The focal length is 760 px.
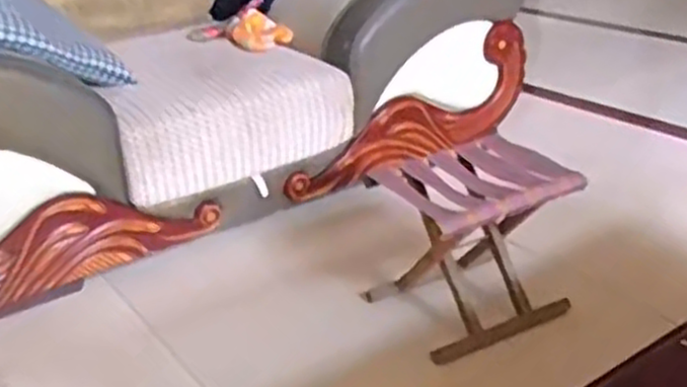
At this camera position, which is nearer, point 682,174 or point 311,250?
point 311,250

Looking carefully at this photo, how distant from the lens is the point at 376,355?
4.641ft

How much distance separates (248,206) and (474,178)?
0.602 m

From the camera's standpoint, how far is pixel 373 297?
5.119 feet

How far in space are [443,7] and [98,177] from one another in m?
0.984

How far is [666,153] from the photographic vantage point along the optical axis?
227.2 cm

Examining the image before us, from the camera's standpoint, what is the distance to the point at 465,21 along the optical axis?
2.104m

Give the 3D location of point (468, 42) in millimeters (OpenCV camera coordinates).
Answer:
(339, -410, 2144)

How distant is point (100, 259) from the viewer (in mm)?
1669

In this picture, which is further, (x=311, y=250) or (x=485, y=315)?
(x=311, y=250)

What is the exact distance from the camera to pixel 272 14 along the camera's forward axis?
2268mm

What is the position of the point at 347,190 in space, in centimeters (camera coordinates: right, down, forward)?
(0.8, -0.4, 196.1)

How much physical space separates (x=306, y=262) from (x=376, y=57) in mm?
559

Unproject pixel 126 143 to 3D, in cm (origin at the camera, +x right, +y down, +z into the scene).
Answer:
(-47.3, -10.8, 163.9)

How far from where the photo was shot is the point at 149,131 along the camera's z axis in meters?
1.642

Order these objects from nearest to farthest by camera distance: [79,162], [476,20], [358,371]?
[358,371], [79,162], [476,20]

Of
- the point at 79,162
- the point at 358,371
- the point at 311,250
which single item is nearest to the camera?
the point at 358,371

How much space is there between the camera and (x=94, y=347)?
5.686 feet

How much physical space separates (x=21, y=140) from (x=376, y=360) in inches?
31.84

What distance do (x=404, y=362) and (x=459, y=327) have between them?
123 mm

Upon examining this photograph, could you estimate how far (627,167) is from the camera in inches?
91.21

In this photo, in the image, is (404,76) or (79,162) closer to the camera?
(79,162)

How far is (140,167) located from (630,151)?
1457mm
